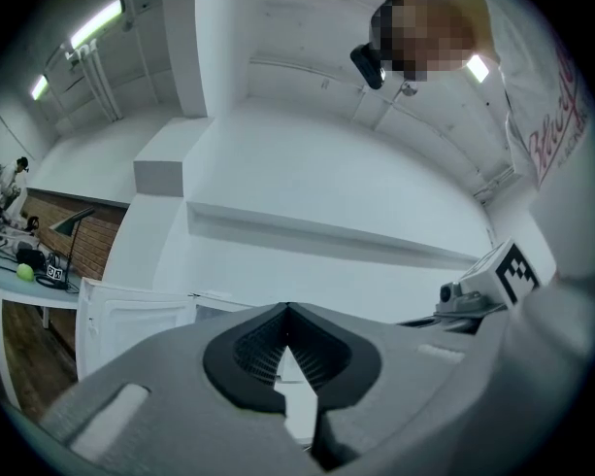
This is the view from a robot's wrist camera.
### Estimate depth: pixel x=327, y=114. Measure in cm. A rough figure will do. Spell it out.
one hundred forty-eight centimetres

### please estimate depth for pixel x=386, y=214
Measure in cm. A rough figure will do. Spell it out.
one hundred four centimetres

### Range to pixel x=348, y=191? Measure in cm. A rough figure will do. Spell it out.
one hundred two centimetres

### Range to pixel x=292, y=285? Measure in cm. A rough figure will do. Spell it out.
eighty-five centimetres

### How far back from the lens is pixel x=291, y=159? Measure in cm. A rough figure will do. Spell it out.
one hundred two centimetres

